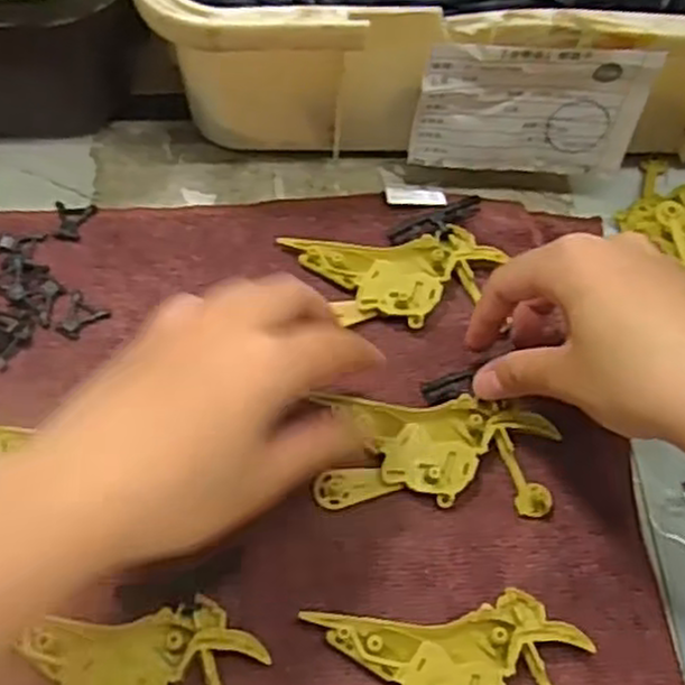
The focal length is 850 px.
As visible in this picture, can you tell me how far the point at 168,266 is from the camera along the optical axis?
0.394 m

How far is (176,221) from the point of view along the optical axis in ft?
1.334

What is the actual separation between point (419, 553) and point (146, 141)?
0.248m

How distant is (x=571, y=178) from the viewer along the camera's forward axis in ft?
1.435

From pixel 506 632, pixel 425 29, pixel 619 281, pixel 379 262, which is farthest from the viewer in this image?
pixel 379 262

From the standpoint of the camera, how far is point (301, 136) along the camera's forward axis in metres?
0.417

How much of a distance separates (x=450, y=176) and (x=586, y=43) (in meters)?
0.100

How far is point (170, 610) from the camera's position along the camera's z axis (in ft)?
1.042

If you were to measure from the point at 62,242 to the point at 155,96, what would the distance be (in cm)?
10.5

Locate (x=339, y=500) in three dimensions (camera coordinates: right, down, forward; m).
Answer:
(-0.001, 0.065, 0.349)

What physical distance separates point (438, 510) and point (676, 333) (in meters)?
0.125

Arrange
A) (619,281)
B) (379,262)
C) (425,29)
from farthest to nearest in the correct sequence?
(379,262) > (425,29) > (619,281)

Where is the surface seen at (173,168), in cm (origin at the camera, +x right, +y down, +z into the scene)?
(-8.5, -8.8, 42.8)

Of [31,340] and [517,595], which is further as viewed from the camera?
[31,340]

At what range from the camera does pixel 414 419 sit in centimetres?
35.8

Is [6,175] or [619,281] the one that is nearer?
[619,281]

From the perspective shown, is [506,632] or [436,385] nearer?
[506,632]

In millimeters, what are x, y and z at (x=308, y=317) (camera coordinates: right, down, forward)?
(-12, -9, 314)

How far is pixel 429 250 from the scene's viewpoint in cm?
39.7

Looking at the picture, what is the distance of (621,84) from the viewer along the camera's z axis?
376mm

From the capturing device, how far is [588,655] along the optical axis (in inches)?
12.78

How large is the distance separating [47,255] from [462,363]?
0.640 ft
